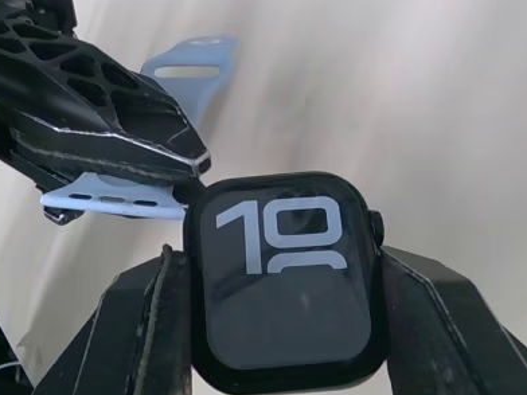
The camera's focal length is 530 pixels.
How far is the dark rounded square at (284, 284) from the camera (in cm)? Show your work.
True span: about 3.9 cm
Edge pixels: (275, 176), (293, 389)
Apparent span = sqrt((293 - 275)^2 + (389 - 176)^2) = 214 px
Depth = focal length * true span / apparent span = 530 * 3.9 / 214 = 9.7 cm
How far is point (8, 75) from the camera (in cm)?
11.1
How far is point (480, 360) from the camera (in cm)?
6.2
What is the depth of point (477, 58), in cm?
16.2
